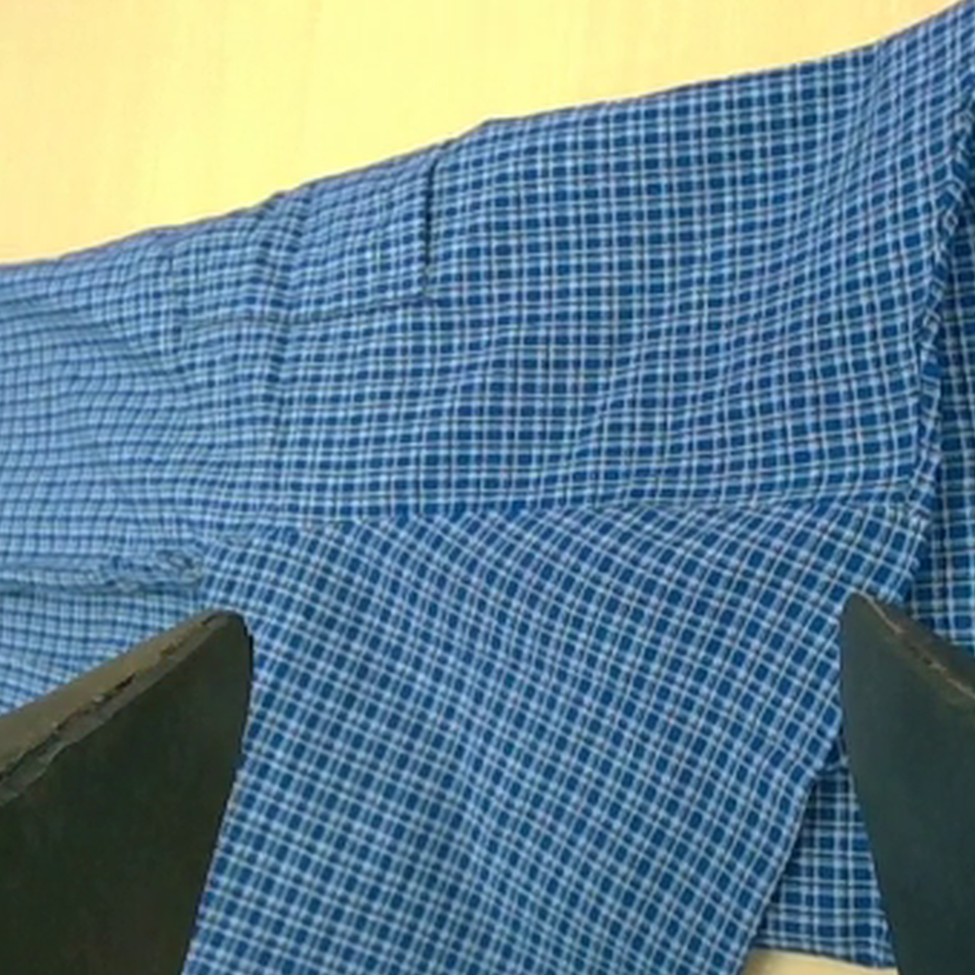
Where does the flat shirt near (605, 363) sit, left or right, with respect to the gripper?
right
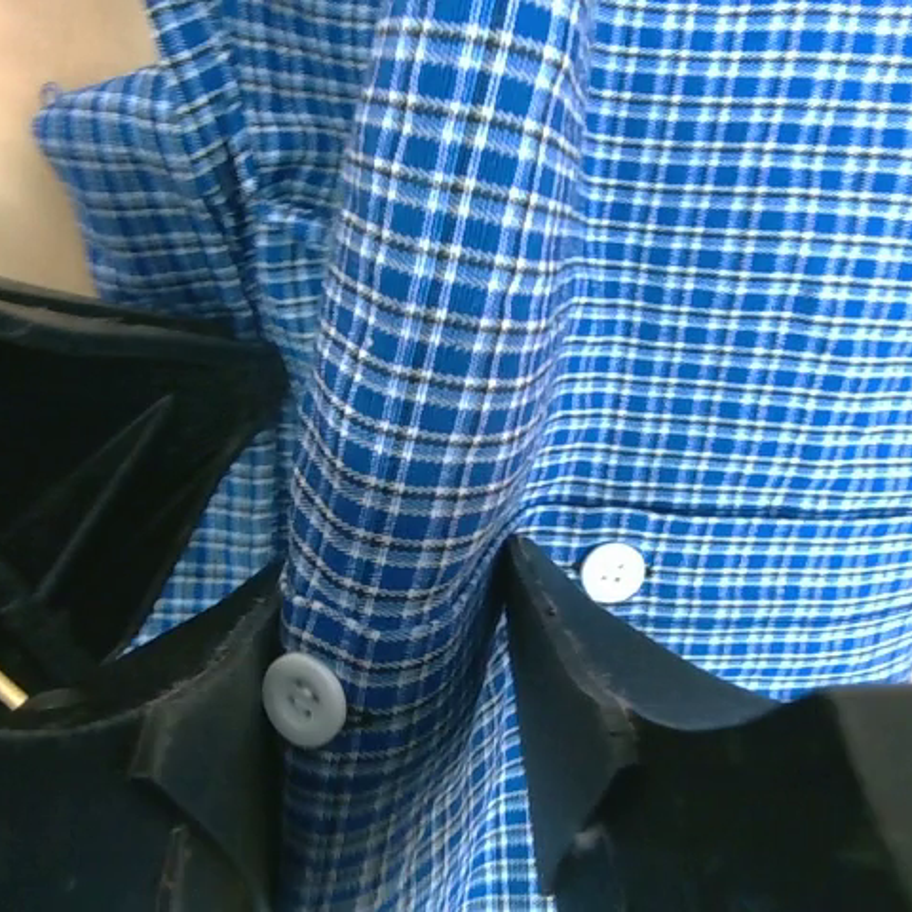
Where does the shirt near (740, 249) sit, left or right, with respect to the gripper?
right
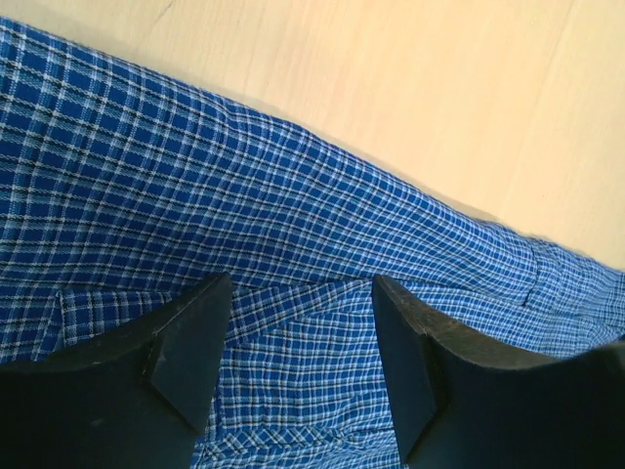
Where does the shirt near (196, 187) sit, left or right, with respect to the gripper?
left
